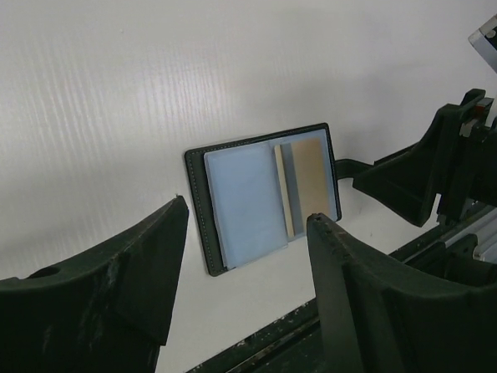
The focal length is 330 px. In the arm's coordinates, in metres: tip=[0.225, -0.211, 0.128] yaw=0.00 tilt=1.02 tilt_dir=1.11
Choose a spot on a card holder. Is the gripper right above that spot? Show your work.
Card holder: pixel (256, 186)
Spot straight below the gripper: (162, 203)
Gap right in the image: about 0.079 m
Gap up in the image: about 0.010 m
Image right, in the arm's axes = (cos(yaw), sin(yaw)) = (cos(0.00), sin(0.00)) = (1.000, 0.000)
Image up, in the arm's axes = (-sin(yaw), cos(yaw)) = (0.000, 1.000)
Move = gap right * image right + gap up * image up = 0.079 * (1.000, 0.000) + 0.010 * (0.000, 1.000) = (0.079, 0.010) m
Target = tip + move = (0.225, -0.211) + (0.079, 0.010) = (0.304, -0.201) m
Length of the move = sqrt(0.079^2 + 0.010^2) = 0.080 m
Lined up (within 0.02 m)? 0.080 >= 0.02, so no
